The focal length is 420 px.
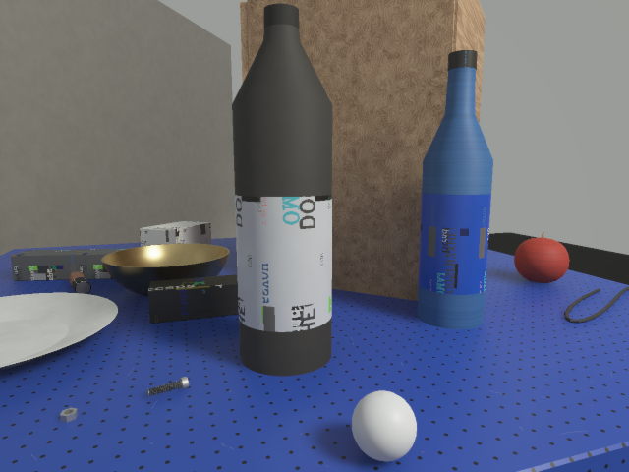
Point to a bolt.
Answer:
[170,386]

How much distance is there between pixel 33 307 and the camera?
1.682 ft

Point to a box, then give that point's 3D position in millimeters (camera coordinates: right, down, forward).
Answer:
(59, 264), at (-411, 45, 677)

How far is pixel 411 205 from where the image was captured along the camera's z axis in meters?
0.56

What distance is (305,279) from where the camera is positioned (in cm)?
35.5

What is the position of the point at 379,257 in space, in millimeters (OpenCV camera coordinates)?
(91, 30, 587)

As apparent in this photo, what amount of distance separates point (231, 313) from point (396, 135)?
12.26 inches

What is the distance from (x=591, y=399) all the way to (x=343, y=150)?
0.40m

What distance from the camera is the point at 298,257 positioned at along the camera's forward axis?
13.77 inches

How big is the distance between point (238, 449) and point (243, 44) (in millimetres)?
575

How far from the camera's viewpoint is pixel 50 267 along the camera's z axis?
0.68 m

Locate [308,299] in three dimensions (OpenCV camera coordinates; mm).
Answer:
(-5, 54, 359)

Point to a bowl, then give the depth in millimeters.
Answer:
(163, 258), 689 millimeters

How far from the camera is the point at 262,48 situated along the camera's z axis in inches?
13.77

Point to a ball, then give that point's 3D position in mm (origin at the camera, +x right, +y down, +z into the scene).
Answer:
(383, 426), at (40, 110, 243)

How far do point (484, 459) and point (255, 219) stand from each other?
23.4cm

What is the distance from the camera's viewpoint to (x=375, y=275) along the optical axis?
594 mm

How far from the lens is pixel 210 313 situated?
50.8 cm

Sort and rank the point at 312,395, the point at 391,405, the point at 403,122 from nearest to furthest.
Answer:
1. the point at 391,405
2. the point at 312,395
3. the point at 403,122

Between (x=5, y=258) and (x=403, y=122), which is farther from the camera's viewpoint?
(x=5, y=258)

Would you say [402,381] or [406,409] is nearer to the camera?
[406,409]
